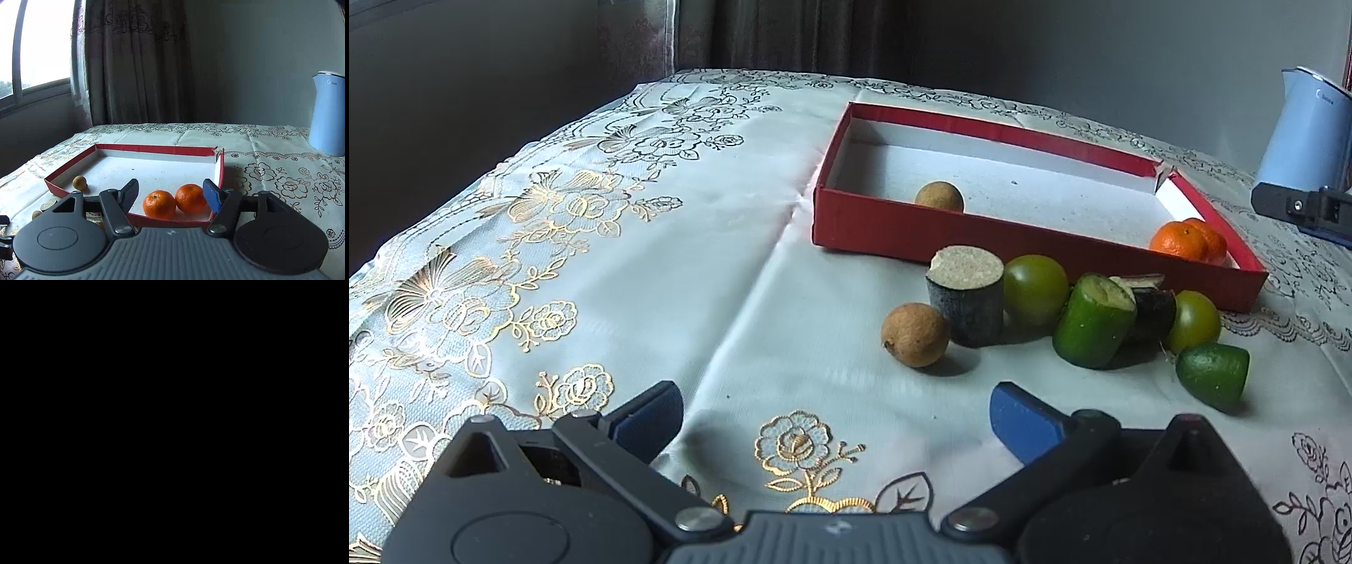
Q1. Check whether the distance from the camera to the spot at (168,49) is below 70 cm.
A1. nope

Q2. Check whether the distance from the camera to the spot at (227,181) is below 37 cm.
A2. yep

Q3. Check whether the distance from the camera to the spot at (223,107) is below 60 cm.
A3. nope

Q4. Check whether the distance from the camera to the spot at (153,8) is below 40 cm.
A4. nope

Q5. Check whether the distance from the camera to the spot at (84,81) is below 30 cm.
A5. nope

